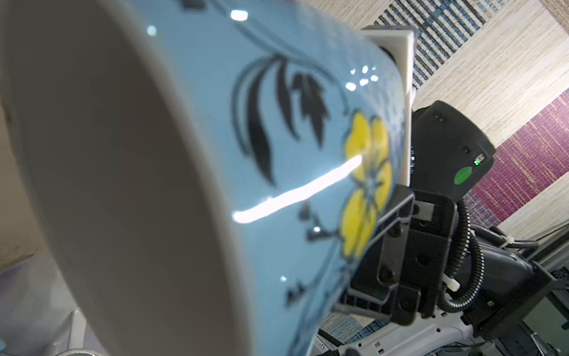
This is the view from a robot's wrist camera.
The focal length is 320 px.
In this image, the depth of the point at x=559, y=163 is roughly 27 inches.
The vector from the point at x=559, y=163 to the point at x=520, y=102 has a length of 6 inches.
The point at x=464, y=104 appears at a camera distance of 27 inches.
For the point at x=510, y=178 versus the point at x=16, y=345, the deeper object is the point at x=510, y=178.
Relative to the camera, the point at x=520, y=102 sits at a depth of 26 inches.
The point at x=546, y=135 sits 27 inches from the camera.
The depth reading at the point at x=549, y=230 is 28 inches.
